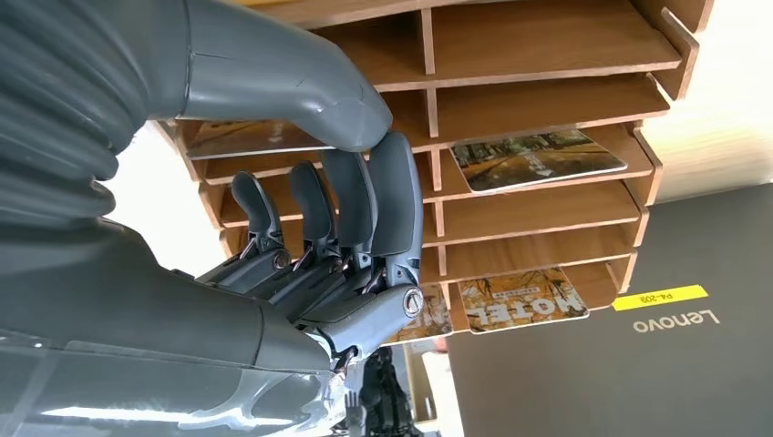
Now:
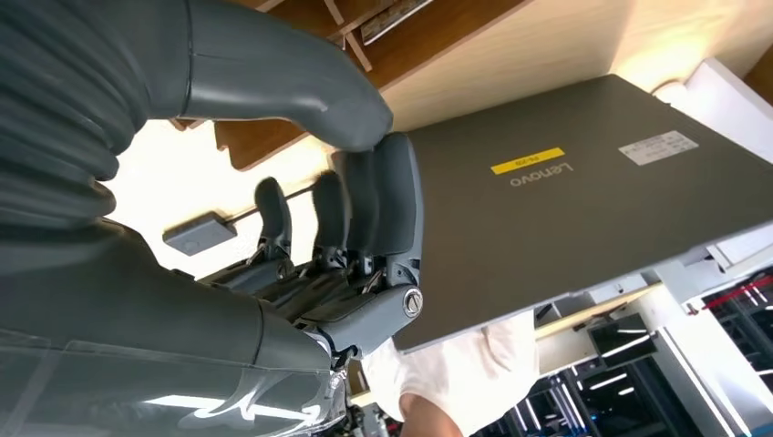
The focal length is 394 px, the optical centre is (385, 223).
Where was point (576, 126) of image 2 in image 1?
[726, 255]
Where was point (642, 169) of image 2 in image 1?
out of view
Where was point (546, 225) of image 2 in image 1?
[678, 401]
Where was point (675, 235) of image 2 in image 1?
out of view
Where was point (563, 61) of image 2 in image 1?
[716, 169]
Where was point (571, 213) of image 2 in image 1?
[714, 390]
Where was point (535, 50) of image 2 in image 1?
[680, 160]
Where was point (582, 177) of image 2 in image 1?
[731, 337]
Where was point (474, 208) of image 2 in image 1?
[586, 353]
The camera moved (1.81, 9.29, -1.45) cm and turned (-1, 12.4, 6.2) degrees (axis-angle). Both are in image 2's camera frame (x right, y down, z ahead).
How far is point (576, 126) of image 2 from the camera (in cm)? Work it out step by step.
In image 1: (726, 255)
Lens distortion: small
Corrected for the turn = (726, 255) rotated by (1, -12.4, -6.2) degrees = (600, 216)
Shift in y = 216 - 126 = 90 px
Pixels from centre = 216 - 223 = -7 px
Depth = (focal length * move down - pixels from centre * move ahead) / shift = (394 * 9.29 - (-7) * (-1.45)) / 90 = (3660.26 - 10.15) / 90 = 3650.11 / 90 = 40.6 cm
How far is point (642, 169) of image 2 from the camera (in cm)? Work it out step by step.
In image 1: out of view, so can't triangulate
Estimated depth ~ 33.8 cm
